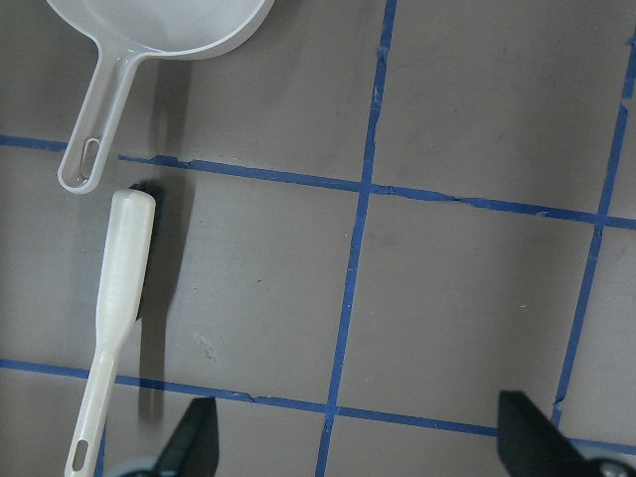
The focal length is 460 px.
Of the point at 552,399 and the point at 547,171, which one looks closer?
the point at 547,171

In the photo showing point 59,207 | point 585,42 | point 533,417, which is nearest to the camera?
point 533,417

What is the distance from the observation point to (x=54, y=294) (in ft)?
1.605

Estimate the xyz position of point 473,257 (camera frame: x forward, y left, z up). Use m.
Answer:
(0.470, -0.156, -0.020)

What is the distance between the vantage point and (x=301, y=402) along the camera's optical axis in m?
0.497

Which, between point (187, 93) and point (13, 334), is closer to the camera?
point (187, 93)

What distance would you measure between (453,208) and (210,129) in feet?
0.839

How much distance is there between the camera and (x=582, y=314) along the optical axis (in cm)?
47.5

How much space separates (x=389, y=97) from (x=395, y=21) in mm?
71

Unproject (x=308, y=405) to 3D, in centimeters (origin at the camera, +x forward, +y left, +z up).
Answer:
(49.8, 1.2, -18.0)

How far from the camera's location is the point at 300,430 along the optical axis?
0.502 metres

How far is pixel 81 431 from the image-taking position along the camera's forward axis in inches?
16.49

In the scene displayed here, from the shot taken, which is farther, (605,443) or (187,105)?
(605,443)

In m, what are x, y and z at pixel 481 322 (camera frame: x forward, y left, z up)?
(0.479, -0.167, -0.087)

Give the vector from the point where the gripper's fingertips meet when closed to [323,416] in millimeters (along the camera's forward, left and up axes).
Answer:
(339, 8, -135)

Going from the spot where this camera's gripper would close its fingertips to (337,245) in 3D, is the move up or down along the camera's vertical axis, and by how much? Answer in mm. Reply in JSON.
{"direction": "up", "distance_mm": 50}

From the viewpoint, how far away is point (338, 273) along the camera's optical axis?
18.76 inches

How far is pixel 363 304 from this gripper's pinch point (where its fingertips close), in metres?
0.322

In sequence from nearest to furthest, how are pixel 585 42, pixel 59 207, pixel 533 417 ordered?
pixel 533 417 → pixel 585 42 → pixel 59 207

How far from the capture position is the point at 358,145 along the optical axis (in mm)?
458

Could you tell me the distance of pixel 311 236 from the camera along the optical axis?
472mm

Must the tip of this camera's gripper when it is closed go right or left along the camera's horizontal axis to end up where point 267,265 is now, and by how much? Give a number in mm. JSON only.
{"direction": "left", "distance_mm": 66}

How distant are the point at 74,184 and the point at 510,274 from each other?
41.6 cm

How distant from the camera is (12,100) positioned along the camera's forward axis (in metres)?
0.463

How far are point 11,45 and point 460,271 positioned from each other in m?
0.505

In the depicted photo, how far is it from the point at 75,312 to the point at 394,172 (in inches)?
14.39

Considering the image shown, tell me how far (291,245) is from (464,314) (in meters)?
0.192
